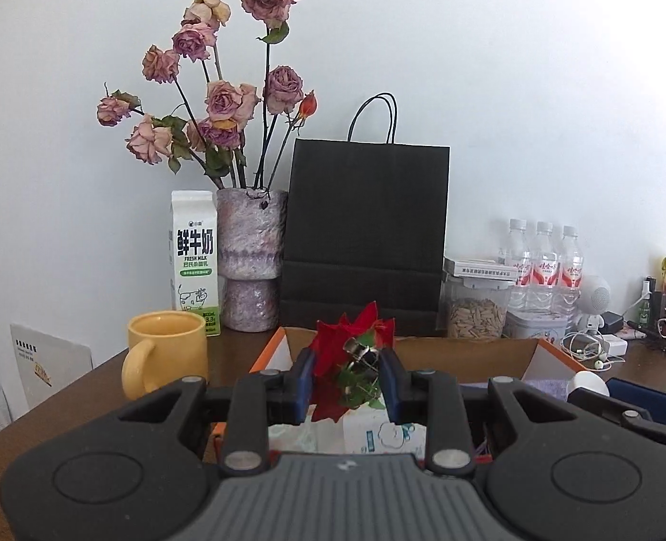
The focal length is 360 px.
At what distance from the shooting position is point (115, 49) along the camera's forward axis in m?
0.645

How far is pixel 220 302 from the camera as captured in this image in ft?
2.036

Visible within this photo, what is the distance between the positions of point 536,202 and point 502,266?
0.825 ft

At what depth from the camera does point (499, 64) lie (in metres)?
0.587

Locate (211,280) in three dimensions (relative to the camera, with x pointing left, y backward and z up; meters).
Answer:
(0.194, -0.545, -0.016)

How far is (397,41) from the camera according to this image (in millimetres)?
601

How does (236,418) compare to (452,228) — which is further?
(452,228)

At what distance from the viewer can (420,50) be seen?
1.967 ft

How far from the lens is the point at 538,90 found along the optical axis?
586mm

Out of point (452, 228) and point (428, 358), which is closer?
point (428, 358)

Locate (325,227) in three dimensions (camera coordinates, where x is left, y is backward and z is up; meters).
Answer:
(0.013, -0.560, 0.068)

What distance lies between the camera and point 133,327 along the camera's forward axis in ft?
1.185

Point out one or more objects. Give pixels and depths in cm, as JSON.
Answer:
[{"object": "red flower clip", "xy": [350, 356], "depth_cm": 14.6}, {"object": "open box", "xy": [532, 356], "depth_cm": 39.8}, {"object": "black bag", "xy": [369, 226], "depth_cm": 55.2}]

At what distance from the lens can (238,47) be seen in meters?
0.628

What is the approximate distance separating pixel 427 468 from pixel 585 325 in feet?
2.429

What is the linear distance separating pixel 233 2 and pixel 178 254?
58.3 centimetres

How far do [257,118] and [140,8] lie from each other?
515 mm
